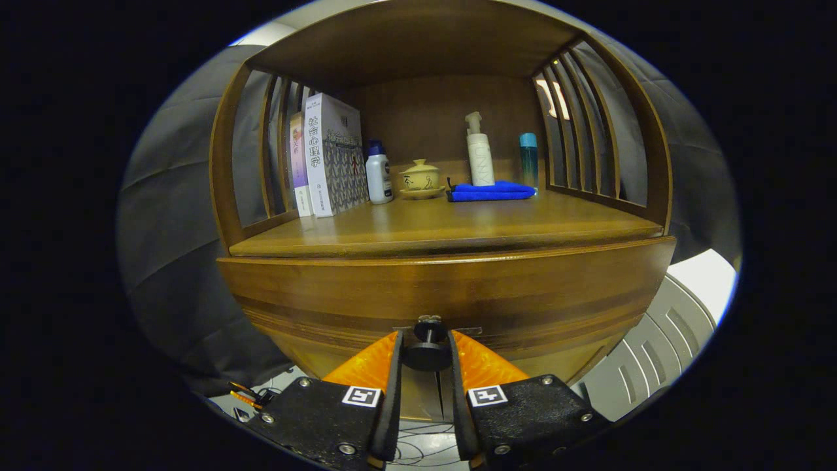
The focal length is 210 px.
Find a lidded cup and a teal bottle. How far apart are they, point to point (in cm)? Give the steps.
Lidded cup: pixel (421, 178), depth ≈ 35.3 cm
Teal bottle: pixel (529, 161), depth ≈ 34.8 cm
Gap in the image plane ≈ 21.3 cm
Depth gap = 35.3 − 34.8 = 0.5 cm
Distance = √(gap in the image plane² + depth gap²) = √(21.3² + 0.5²) = 21.3 cm
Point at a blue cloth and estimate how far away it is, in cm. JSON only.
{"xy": [495, 188], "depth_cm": 32.3}
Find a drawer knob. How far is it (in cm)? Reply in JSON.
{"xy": [427, 350], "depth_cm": 12.7}
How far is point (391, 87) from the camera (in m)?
0.38
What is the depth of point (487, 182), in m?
0.38
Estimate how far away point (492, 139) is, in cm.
41.7
